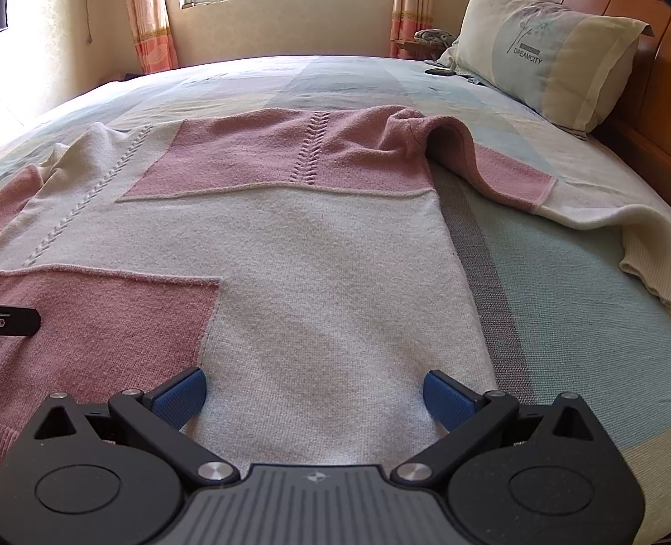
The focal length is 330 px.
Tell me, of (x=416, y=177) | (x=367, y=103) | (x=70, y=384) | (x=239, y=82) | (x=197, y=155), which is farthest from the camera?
(x=239, y=82)

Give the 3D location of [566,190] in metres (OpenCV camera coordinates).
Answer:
(0.253, -0.093, 0.300)

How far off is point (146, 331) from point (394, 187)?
0.213 m

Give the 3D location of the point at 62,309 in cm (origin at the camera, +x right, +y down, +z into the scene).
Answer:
(-17.7, 2.1, 16.7)

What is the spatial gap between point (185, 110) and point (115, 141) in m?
0.186

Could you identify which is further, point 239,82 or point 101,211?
point 239,82

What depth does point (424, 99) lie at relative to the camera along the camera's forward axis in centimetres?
55.6

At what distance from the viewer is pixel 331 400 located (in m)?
0.138

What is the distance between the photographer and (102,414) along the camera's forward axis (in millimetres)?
70

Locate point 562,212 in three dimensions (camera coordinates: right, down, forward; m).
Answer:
(0.209, -0.058, 0.258)

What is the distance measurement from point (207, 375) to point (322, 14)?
8.519ft

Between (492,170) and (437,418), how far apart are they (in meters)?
0.278

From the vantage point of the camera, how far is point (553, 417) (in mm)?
67

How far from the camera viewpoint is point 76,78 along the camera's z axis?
162.8 centimetres

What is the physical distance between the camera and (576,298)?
190 mm

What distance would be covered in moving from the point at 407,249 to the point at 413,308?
5.0cm

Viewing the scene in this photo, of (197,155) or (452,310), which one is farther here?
(197,155)

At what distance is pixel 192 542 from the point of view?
0.109 feet

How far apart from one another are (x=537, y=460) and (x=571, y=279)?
8.04 inches

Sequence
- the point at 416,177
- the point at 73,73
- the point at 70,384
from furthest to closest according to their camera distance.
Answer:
the point at 73,73, the point at 416,177, the point at 70,384

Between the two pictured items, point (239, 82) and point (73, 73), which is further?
point (73, 73)

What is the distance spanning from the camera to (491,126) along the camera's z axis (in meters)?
0.472

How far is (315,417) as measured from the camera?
0.132 meters
